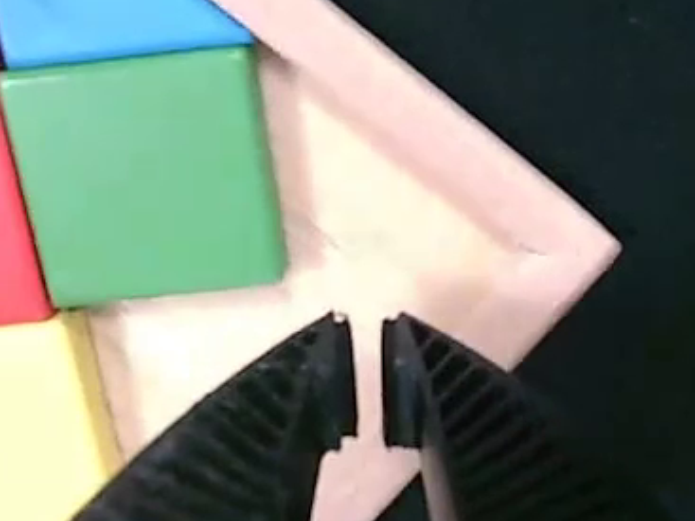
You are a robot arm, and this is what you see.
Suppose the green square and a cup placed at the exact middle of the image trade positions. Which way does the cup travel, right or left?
Left
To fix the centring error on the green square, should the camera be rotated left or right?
Left
